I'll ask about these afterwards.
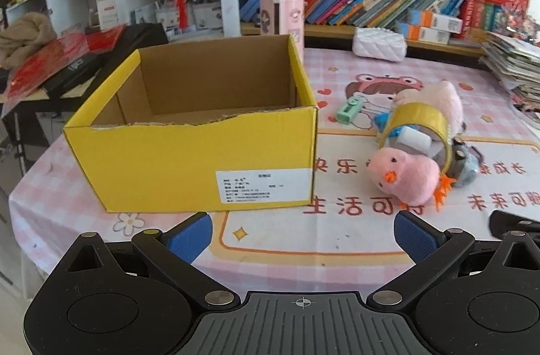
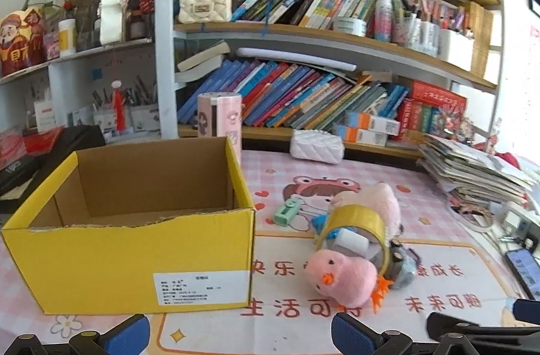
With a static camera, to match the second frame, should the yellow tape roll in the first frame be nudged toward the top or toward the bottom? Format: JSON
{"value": "toward the bottom"}

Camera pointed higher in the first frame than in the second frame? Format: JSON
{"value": "no"}

